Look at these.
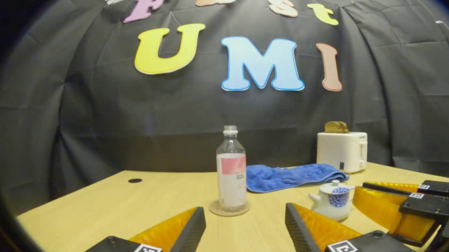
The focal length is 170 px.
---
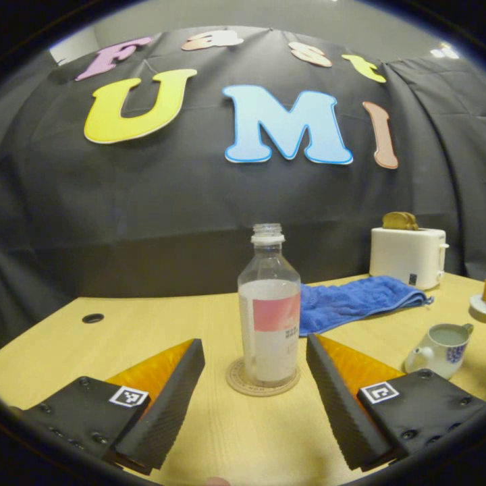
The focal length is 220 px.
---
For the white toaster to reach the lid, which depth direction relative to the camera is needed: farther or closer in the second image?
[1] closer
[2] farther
[1]
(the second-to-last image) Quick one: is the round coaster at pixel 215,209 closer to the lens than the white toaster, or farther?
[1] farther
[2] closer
[2]
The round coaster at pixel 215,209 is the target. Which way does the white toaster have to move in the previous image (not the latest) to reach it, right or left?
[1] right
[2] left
[2]
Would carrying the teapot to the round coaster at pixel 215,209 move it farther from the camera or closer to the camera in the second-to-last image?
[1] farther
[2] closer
[1]
